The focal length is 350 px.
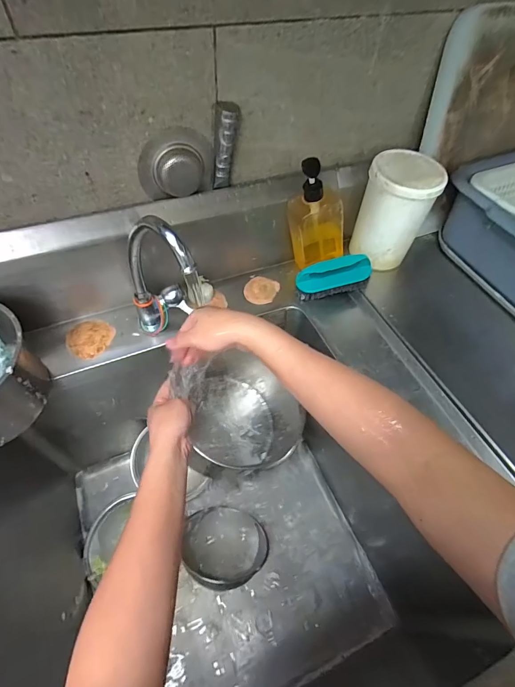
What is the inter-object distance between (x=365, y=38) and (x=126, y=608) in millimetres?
704

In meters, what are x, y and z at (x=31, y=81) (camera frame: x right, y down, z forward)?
(-0.234, -0.272, 0.366)

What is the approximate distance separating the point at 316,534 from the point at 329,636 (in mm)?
160

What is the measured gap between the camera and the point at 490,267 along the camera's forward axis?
611 millimetres

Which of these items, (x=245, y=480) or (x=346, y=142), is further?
(x=245, y=480)

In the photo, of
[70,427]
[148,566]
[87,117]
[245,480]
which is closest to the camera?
[148,566]

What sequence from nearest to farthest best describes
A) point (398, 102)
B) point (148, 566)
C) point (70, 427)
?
point (148, 566)
point (398, 102)
point (70, 427)

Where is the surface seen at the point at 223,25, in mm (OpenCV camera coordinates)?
(-38, -362, 401)

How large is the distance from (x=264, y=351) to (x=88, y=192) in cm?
33.6

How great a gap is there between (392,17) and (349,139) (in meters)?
0.156

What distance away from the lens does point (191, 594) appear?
2.137 feet

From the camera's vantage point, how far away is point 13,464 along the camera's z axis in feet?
1.726

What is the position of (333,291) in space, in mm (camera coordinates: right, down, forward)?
(137, -93, 634)

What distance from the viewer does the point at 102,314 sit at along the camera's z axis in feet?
1.926

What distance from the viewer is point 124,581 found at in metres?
0.302

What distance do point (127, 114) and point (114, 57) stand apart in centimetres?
5.6

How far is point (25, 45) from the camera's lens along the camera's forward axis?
345 mm

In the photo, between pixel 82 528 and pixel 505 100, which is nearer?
pixel 505 100

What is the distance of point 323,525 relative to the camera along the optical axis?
73.4cm

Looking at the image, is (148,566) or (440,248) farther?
(440,248)

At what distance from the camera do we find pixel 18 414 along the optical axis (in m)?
0.477

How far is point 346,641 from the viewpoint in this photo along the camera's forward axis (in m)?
0.621

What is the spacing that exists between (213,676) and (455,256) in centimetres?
86.0
